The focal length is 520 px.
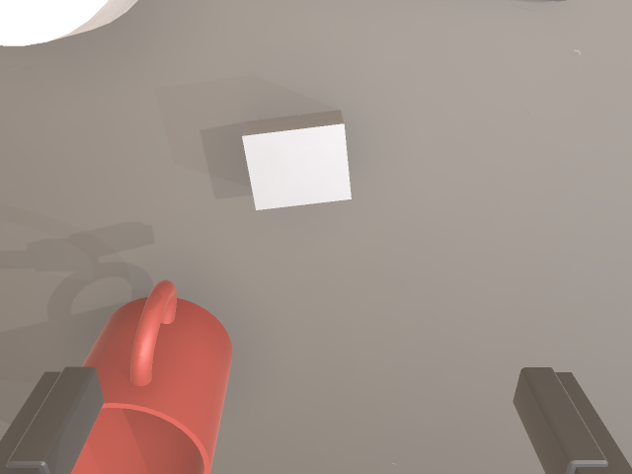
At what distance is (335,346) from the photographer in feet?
1.105

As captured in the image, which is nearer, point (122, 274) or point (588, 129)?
point (588, 129)

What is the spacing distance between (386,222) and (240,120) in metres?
0.099

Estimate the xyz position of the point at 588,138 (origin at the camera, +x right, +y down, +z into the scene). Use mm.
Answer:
(145, -52, 276)

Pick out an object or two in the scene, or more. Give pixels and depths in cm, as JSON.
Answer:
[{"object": "mug", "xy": [160, 391], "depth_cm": 25.1}, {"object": "block", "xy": [297, 160], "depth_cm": 25.0}]

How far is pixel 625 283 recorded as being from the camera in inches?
12.55

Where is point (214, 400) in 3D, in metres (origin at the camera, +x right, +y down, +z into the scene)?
(-0.055, 0.089, 0.281)

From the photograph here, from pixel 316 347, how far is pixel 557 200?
0.170 meters

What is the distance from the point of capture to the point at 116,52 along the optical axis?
252 millimetres

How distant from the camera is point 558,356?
1.130 feet

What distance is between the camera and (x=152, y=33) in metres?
0.249

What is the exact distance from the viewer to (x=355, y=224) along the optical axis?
0.297m

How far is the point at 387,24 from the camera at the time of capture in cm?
24.9

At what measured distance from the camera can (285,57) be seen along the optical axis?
0.255 metres

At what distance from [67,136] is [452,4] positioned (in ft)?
0.672

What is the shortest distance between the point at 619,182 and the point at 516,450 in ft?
0.701
